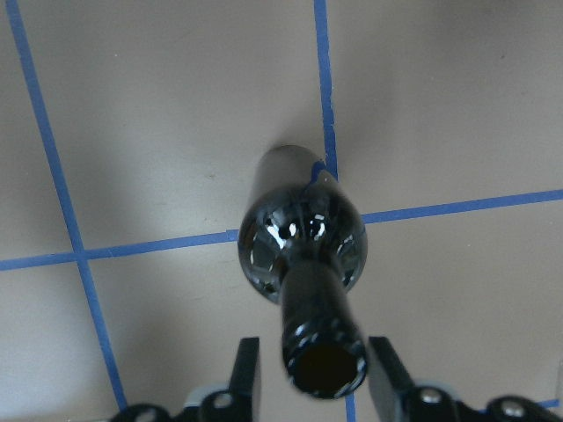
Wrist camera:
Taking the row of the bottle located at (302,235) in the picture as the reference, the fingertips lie below it.
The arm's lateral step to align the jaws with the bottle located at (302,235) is 0.3 cm left.
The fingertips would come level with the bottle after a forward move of 4.3 cm.
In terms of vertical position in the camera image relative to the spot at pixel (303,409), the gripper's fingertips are further up.
